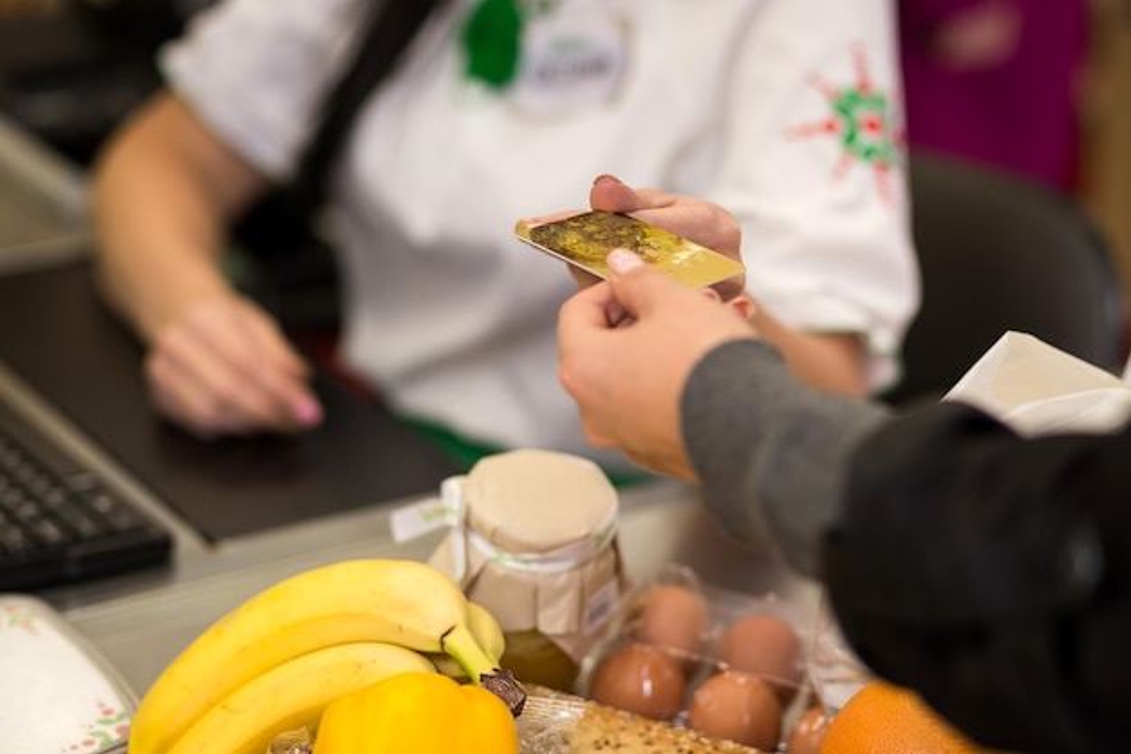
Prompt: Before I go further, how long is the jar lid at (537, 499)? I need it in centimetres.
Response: Around 6cm

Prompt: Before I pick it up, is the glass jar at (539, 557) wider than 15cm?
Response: No

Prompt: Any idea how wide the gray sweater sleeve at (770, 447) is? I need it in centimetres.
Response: Around 8cm

